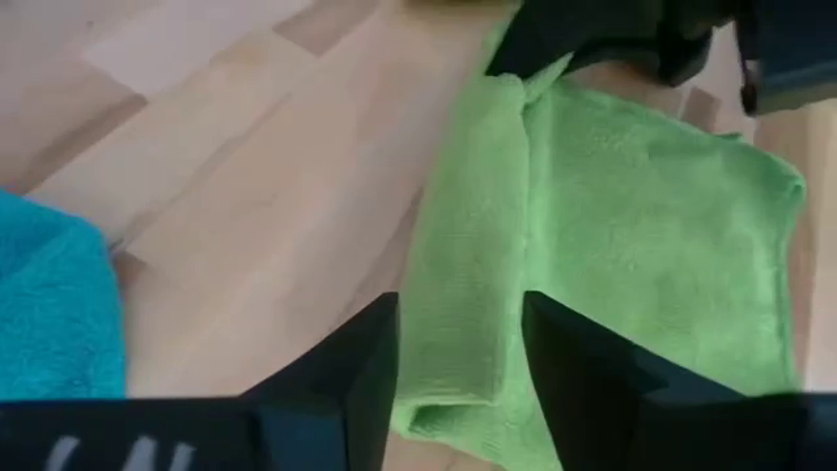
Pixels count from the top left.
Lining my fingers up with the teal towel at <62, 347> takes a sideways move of 4.8 inches left.
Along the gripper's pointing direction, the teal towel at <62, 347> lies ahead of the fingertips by 0.6 inches.
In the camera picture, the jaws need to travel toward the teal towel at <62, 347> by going down.
